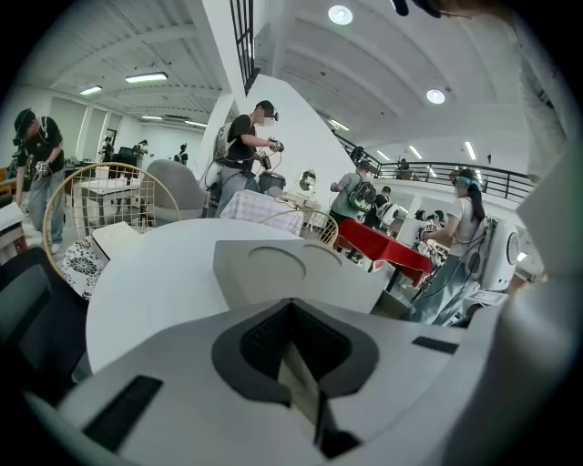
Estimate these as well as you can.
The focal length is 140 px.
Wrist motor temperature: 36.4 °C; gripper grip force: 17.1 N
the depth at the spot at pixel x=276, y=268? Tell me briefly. Estimated at 16.6 centimeters.
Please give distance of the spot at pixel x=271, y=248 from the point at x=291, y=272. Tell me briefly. Best guess: 5.9 centimeters.
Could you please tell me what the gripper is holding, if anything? Nothing; it appears empty.
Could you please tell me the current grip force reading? The grip force reading is 17.1 N.
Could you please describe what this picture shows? A wide-angle view from a gripper shows a bright, white-walled hall where several people wearing headgear and backpacks stand among tables and chairs.
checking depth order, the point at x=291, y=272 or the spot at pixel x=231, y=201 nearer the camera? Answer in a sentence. That's the point at x=291, y=272.
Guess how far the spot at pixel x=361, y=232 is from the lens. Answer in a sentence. It's 115.8 centimeters away.
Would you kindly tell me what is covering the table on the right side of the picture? A red tablecloth.
